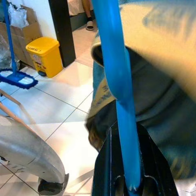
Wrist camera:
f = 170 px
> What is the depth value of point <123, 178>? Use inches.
That's 3 inches.
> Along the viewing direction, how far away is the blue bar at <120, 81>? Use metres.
It's 0.06 metres away.
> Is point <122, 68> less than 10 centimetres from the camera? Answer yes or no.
Yes.
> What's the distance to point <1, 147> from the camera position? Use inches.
It's about 16 inches away.
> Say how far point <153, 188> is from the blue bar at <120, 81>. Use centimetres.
Approximately 5 centimetres.
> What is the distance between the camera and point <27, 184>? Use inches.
The depth is 37 inches.
